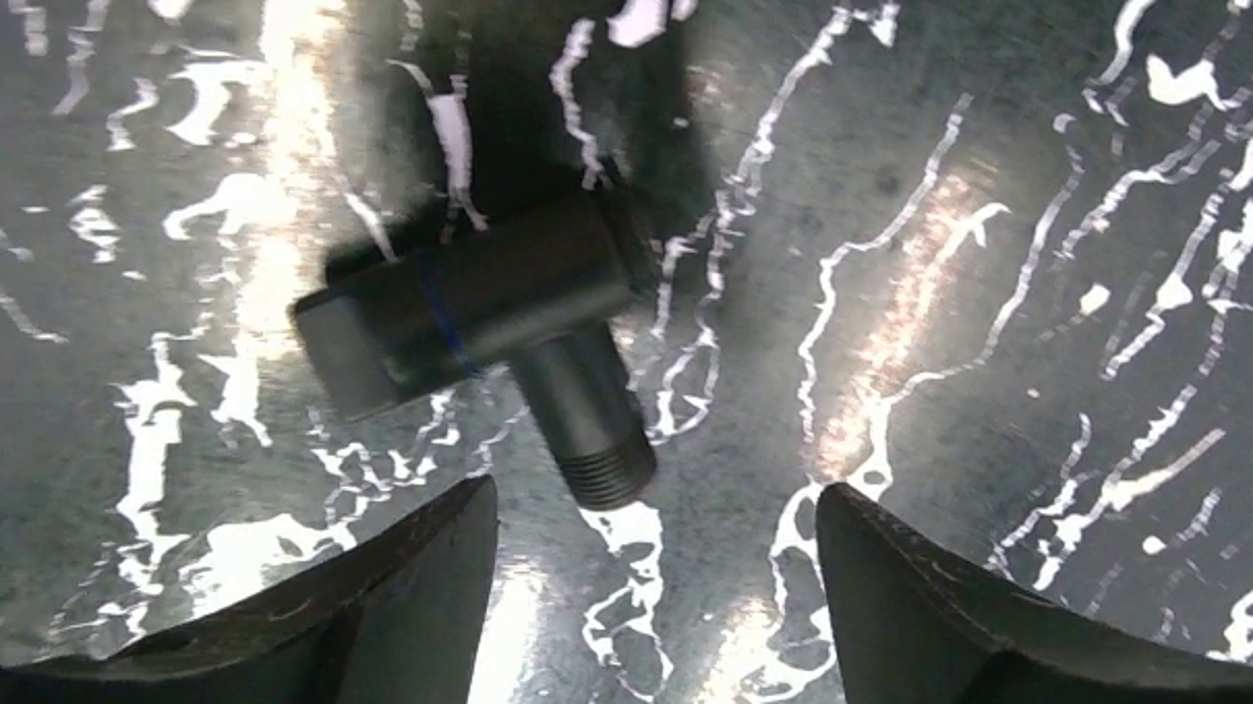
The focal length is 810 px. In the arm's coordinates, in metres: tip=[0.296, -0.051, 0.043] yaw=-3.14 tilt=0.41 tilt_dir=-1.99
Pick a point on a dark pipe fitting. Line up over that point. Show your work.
Dark pipe fitting: at (467, 309)
Where the gripper would land: (641, 446)
Gap right in the image ~ -0.032 m
Gap up in the image ~ 0.034 m
Image right, in the arm's axes = (cos(yaw), sin(yaw)) = (cos(-3.14), sin(-3.14)) = (-1.000, -0.002)
Image up, in the arm's axes = (-sin(yaw), cos(yaw)) = (0.002, -1.000)
Move = gap right * image right + gap up * image up = -0.032 * (-1.000, -0.002) + 0.034 * (0.002, -1.000) = (0.032, -0.034) m
Goal = tip + move = (0.296, -0.051) + (0.032, -0.034) = (0.328, -0.085) m
Length of the move = sqrt(0.032**2 + (-0.034)**2) = 0.047 m
Lined up before moving (within 0.02 m)? 0.047 >= 0.02, so no
